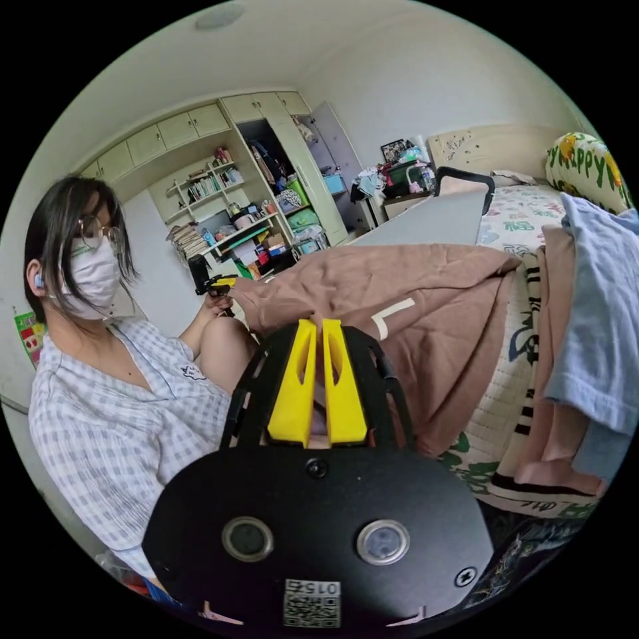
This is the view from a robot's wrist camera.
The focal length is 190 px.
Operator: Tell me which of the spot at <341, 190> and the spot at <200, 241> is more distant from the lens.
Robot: spot at <341, 190>
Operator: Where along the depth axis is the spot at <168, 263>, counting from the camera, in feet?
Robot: 6.6
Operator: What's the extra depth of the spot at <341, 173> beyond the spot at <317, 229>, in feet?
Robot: 2.8
